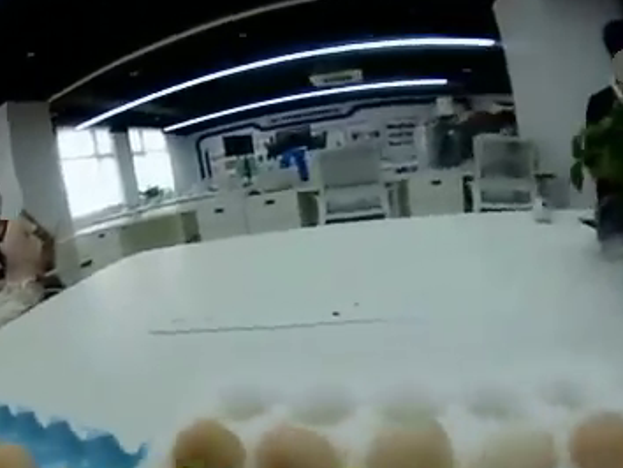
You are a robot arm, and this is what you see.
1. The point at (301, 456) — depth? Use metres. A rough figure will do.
Roughly 0.14 metres from the viewpoint.
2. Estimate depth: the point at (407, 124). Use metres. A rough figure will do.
About 6.25 metres.
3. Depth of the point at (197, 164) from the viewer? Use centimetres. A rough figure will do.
It's about 638 centimetres away.
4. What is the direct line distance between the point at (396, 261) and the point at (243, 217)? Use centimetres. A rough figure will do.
It's about 216 centimetres.
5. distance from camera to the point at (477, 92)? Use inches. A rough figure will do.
The camera is 222 inches from the point at (477, 92).
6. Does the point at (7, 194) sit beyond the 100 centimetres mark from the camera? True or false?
true
